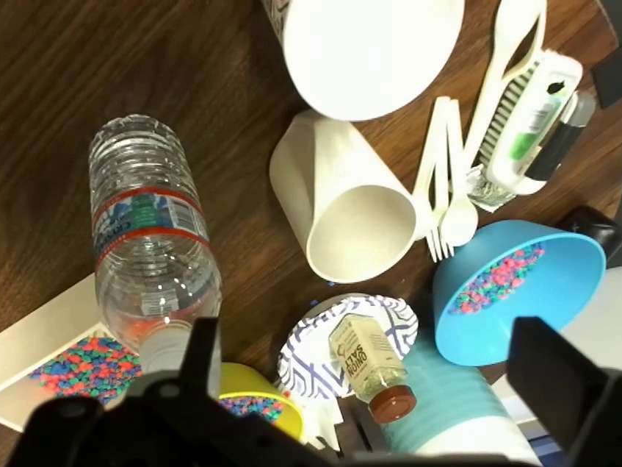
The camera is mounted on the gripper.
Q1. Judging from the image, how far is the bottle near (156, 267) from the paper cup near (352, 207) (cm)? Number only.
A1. 18.2

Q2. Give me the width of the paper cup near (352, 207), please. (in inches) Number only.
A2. 2.9

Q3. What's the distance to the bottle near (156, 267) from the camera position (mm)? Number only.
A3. 256

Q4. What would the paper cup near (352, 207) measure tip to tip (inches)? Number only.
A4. 5.0

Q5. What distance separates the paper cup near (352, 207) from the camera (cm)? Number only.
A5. 39.0

